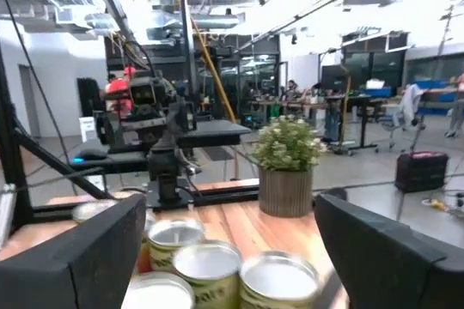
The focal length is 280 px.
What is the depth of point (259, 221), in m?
0.646
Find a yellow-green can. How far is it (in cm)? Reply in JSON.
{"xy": [173, 234], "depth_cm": 31.3}
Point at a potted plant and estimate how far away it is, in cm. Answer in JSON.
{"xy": [290, 148], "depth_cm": 62.8}
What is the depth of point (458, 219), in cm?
239.7
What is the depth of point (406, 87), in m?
4.316
